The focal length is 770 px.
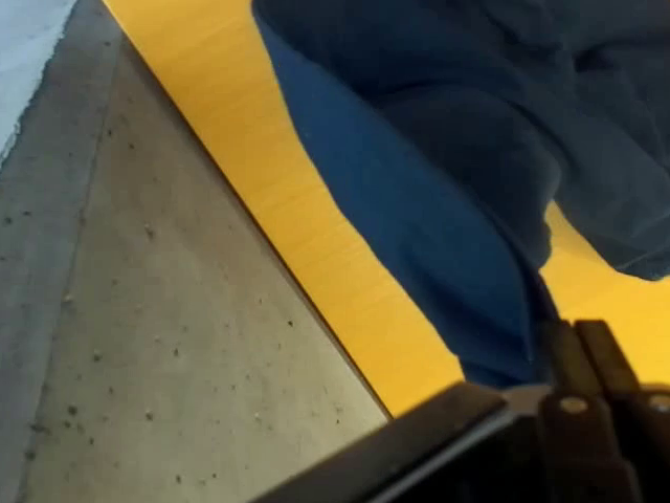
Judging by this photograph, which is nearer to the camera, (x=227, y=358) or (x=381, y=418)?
(x=227, y=358)

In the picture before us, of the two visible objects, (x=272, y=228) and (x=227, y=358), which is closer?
(x=227, y=358)

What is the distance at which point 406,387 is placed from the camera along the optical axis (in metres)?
0.61

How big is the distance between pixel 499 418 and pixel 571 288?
493 millimetres

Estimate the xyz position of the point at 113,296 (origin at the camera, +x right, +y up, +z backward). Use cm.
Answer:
(-8.2, -1.7, -30.6)

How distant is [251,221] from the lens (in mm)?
521

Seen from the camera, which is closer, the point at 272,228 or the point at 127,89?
the point at 127,89

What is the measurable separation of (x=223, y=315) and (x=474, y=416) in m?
0.29

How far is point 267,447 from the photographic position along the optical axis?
1.216 ft

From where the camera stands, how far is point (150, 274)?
34.0cm

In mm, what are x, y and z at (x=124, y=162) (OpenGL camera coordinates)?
(-95, 40, -375)

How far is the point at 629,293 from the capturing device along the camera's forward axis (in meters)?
0.60

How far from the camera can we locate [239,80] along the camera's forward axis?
1.555 feet

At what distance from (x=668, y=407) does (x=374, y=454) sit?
0.05 m

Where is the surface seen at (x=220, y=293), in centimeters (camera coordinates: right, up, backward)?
(-5.7, -2.2, -40.7)

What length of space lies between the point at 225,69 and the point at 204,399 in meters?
0.22

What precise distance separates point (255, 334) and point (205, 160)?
4.87 inches

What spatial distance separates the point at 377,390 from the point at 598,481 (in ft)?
1.71

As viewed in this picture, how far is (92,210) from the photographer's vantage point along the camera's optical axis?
1.063 ft

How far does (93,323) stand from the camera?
28.4 centimetres

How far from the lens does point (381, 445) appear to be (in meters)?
0.11
